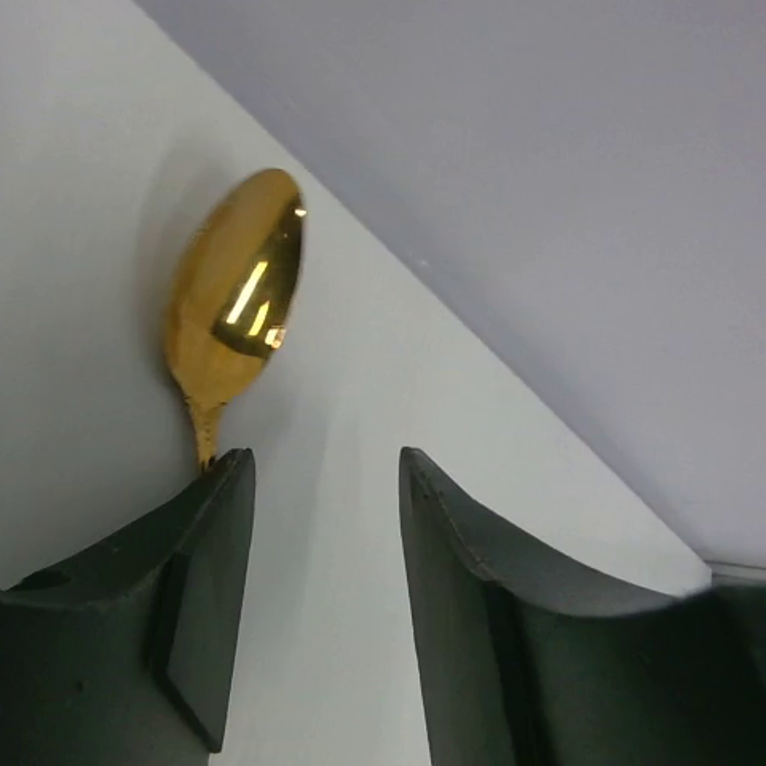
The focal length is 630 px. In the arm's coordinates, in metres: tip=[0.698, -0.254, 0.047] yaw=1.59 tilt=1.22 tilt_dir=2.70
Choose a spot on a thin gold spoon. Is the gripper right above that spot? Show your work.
Thin gold spoon: pixel (236, 275)
Going straight down, the gripper lands at: (274, 464)
Error right in the picture ≈ -0.031 m
Error up in the picture ≈ 0.039 m
Picture right, in the arm's axes = (cos(yaw), sin(yaw)) = (cos(1.59), sin(1.59)) = (-0.019, 1.000)
Picture up, in the arm's axes = (-sin(yaw), cos(yaw)) = (-1.000, -0.019)
Move = error right × picture right + error up × picture up = -0.031 × (-0.019, 1.000) + 0.039 × (-1.000, -0.019) = (-0.038, -0.032) m
New position = tip + move = (0.698, -0.254) + (-0.038, -0.032) = (0.660, -0.286) m
Distance to move = √((-0.038)² + (-0.032)²) = 0.050 m
Lined up (within 0.02 m)? 0.050 ≥ 0.02, so no
